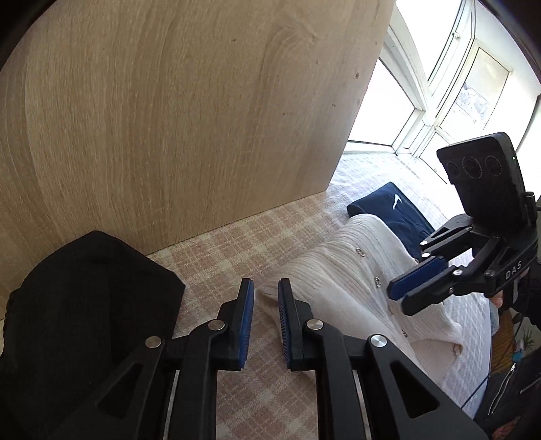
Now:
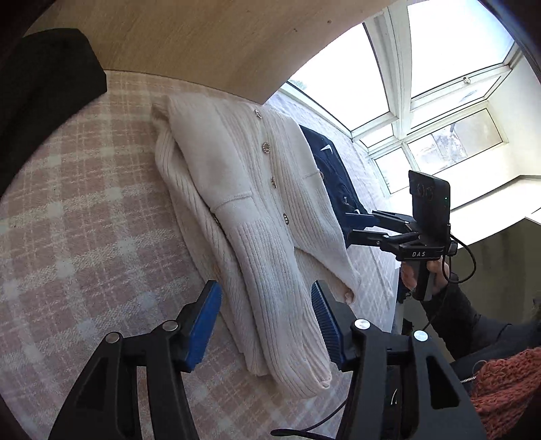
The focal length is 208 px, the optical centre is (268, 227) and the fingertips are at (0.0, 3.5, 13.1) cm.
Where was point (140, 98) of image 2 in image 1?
[226, 275]
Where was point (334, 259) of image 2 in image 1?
[441, 329]
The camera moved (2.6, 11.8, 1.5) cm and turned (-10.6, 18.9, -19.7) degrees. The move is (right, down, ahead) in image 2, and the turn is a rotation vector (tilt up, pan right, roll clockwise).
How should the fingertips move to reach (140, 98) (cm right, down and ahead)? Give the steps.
Same point in image 1: (226, 275)
Lens distortion: too large to triangulate
Depth by eye ≈ 15.3 cm
Right of the camera ≈ -13.2 cm
Down from the camera ≈ -13.3 cm
Offset = (right, down, depth) - fingertips = (-13.2, -13.3, 15.3) - (0.0, 3.5, 13.1) = (-13.2, -16.8, 2.2) cm
Is that point where the fingertips would close? no
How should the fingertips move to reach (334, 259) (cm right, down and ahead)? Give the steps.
Same point in image 1: (441, 329)
Lens distortion: too large to triangulate
Depth by eye ≈ 22.6 cm
Right of the camera ≈ 7.5 cm
Down from the camera ≈ 3.6 cm
Offset = (right, down, depth) - fingertips = (7.5, 3.6, 22.6) - (0.0, 3.5, 13.1) = (7.5, 0.1, 9.5) cm
Is that point where the fingertips would close? no
